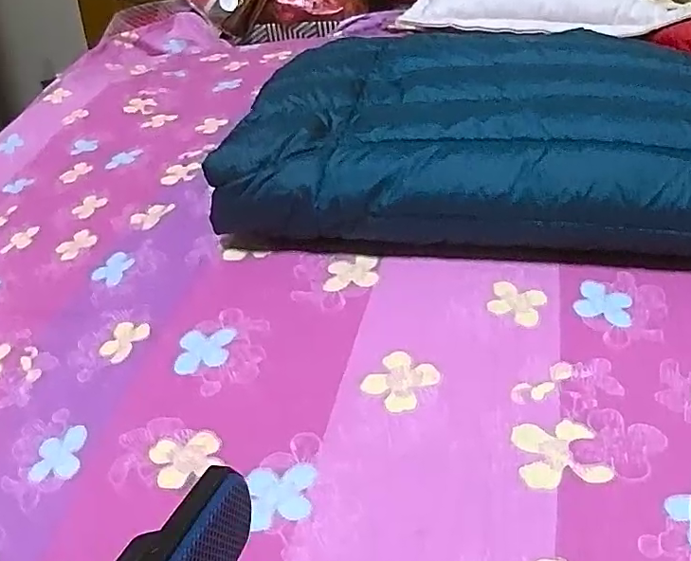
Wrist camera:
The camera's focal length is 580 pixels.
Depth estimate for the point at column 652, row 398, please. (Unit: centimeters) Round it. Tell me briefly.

I'd estimate 27 centimetres.

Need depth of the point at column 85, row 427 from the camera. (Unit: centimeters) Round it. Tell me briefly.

I'd estimate 31 centimetres.

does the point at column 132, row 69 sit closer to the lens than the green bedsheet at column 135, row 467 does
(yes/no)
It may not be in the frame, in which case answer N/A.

N/A

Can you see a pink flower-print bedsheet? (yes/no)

Yes.

